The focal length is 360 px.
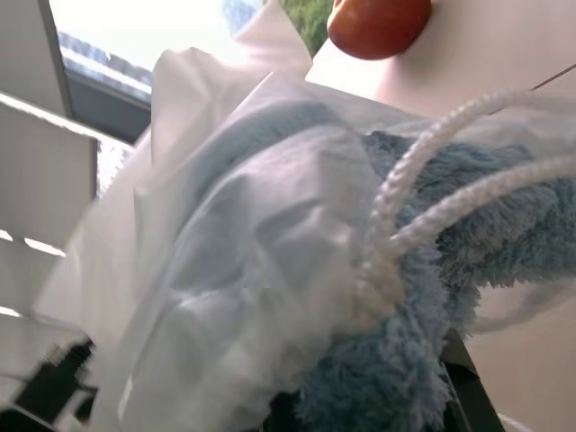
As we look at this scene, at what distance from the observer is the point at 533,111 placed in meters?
0.137

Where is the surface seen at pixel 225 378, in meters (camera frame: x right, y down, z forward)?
(-0.010, 0.029, 0.062)

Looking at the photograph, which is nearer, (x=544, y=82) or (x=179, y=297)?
(x=179, y=297)

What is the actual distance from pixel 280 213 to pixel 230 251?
0.044 ft

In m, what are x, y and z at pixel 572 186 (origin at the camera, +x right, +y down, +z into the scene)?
(0.058, -0.006, 0.070)

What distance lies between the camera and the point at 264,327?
0.061 metres

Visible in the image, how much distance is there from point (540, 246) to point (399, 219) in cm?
3.6

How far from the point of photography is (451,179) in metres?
0.068

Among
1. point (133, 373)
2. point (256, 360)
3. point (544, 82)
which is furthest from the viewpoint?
point (544, 82)

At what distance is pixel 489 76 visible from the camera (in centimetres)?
22.3

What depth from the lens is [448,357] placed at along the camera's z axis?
0.061 meters

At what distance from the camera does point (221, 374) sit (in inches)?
2.47

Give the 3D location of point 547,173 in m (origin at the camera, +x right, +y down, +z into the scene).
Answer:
(0.048, -0.008, 0.063)

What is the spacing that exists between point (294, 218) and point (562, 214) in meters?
0.055

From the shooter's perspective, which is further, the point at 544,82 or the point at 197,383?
the point at 544,82

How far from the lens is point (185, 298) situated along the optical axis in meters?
0.073

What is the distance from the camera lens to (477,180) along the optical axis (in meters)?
0.068

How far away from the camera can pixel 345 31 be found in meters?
0.328

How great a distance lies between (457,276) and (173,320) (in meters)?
0.062

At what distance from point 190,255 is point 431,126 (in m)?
0.058

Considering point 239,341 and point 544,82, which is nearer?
point 239,341

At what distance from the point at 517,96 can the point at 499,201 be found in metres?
0.069

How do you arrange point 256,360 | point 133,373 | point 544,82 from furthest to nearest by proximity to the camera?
1. point 544,82
2. point 133,373
3. point 256,360
